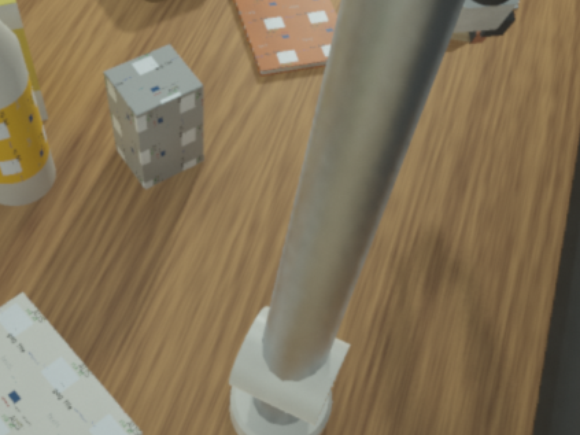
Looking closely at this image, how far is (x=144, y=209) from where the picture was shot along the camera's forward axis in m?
0.81

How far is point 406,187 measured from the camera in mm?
860

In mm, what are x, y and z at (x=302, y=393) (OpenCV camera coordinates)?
(9, 134, 583)

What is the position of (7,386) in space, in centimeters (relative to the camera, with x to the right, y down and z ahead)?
(-23.4, 14.0, 63.8)

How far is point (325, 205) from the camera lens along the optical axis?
42.3 cm

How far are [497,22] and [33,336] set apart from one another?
508 millimetres

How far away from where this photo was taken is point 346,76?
0.36 m

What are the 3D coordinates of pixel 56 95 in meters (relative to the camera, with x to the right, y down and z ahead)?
(-0.266, -0.139, 0.882)

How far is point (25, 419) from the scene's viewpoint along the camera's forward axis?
0.63 m

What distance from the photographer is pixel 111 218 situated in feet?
2.63

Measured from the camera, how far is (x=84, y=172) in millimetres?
830

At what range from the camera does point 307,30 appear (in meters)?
0.96

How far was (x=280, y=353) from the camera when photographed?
559 millimetres
